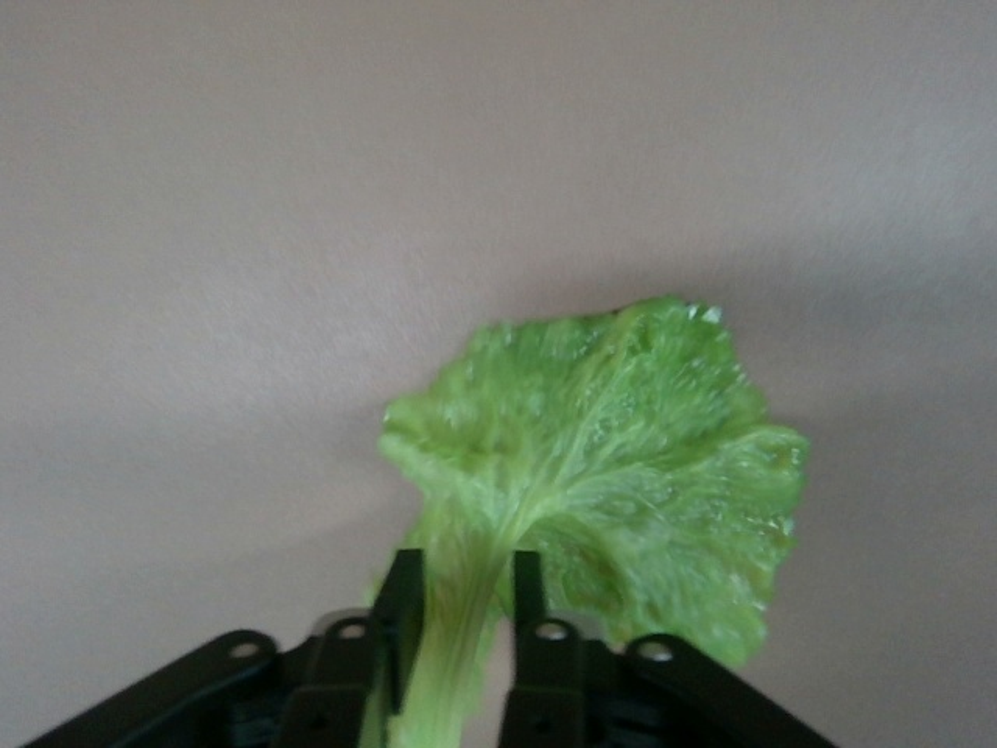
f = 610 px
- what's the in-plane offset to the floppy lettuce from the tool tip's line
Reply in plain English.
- Slide 3.9 cm to the right and 4.3 cm up.
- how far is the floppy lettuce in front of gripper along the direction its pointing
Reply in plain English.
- The floppy lettuce is 1.6 cm ahead.
